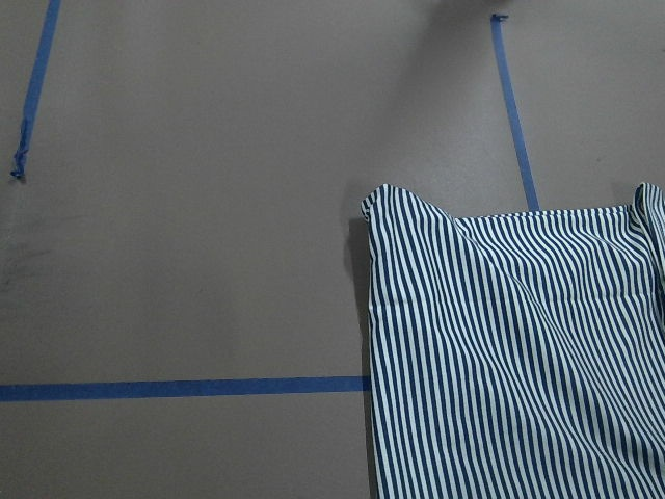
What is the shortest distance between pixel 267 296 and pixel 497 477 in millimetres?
193

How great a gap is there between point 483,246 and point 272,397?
191 millimetres

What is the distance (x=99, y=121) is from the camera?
0.374 meters

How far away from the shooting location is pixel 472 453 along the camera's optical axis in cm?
31.7

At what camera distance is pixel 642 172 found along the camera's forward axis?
0.429m

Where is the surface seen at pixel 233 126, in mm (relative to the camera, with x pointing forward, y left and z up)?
(388, 80, 101)

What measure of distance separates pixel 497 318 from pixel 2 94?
1.349 ft

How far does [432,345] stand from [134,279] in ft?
0.689

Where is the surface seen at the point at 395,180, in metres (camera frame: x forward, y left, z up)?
(0.392, -0.051, 0.058)

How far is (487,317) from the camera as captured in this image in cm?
35.1

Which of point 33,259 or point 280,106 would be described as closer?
point 33,259

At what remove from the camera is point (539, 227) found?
0.390 m

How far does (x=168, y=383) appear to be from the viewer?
1.019ft

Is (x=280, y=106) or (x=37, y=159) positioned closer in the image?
(x=37, y=159)

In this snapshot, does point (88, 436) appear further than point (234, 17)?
No

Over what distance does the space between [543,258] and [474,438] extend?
0.146m

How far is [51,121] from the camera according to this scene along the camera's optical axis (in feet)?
1.207

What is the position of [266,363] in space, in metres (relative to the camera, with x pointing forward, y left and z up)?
(0.323, 0.044, -0.074)

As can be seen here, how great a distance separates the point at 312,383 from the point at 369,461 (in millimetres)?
61

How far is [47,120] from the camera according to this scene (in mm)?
368

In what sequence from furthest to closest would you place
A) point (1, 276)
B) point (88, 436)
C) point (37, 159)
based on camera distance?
1. point (37, 159)
2. point (1, 276)
3. point (88, 436)

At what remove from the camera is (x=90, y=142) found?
365 mm

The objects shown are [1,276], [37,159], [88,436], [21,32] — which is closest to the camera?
[88,436]
